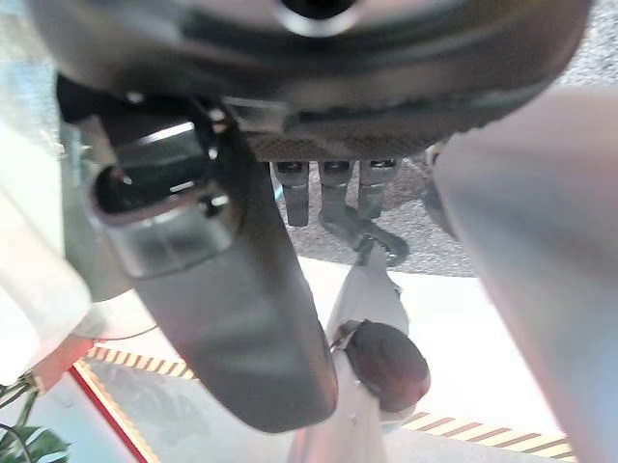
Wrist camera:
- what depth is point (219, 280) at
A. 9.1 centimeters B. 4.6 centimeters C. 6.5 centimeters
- C
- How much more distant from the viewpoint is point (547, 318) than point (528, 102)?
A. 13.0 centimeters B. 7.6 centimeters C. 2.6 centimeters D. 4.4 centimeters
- B
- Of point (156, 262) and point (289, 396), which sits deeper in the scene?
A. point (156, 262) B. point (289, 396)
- B
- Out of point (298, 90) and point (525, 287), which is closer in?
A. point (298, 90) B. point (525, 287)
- A
